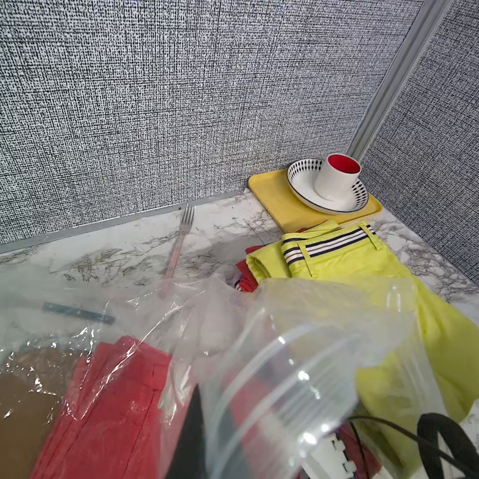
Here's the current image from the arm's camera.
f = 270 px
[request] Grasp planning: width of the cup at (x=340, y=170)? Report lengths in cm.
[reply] roughly 8.2 cm
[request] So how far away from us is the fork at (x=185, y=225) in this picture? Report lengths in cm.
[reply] Approximately 57.0 cm.
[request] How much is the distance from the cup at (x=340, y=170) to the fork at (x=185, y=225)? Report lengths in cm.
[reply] About 41.0 cm apart.
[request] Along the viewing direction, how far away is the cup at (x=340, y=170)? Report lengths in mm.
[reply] 662 mm from the camera.
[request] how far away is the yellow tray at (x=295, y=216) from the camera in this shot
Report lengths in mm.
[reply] It's roughly 618 mm from the lens.
